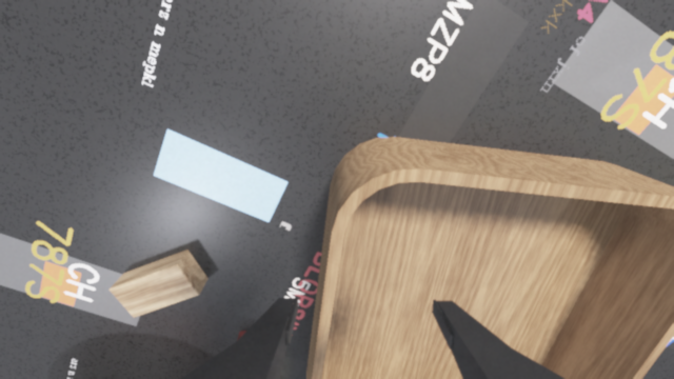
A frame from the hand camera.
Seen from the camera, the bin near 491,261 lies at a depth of 26 cm.
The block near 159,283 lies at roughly 23 cm from the camera.
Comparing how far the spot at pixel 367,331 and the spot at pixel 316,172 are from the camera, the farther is the spot at pixel 367,331.
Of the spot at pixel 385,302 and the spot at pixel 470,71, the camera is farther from the spot at pixel 385,302.
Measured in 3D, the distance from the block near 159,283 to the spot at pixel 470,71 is 27 cm.
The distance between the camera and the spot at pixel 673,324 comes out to 21 cm.
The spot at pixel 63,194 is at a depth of 23 cm.
